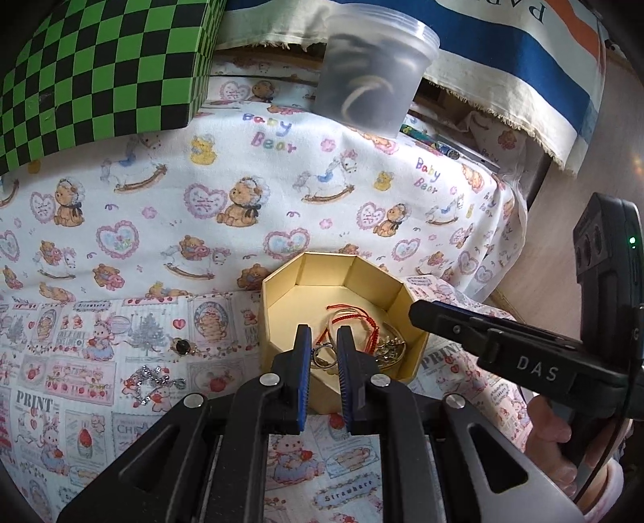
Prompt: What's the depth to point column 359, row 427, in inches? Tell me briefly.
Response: In this image, the depth of point column 359, row 427 is roughly 2.5 in.

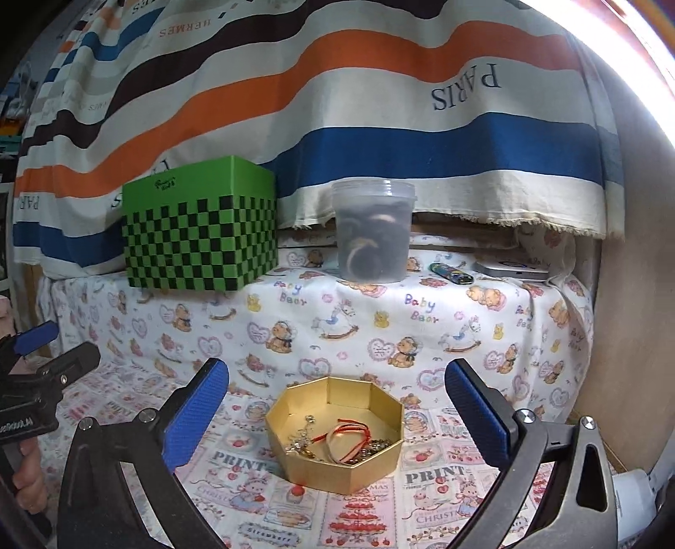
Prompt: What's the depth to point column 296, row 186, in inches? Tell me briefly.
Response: In this image, the depth of point column 296, row 186 is roughly 11.2 in.

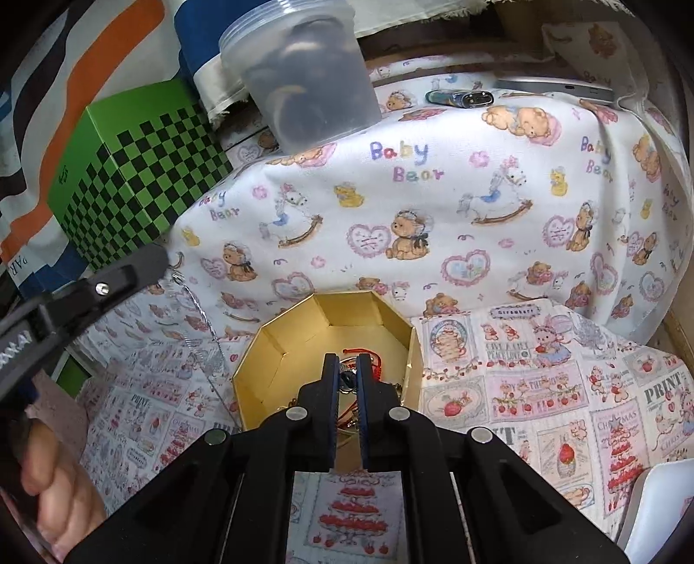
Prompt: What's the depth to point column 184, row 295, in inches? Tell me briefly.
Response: In this image, the depth of point column 184, row 295 is roughly 9.4 in.

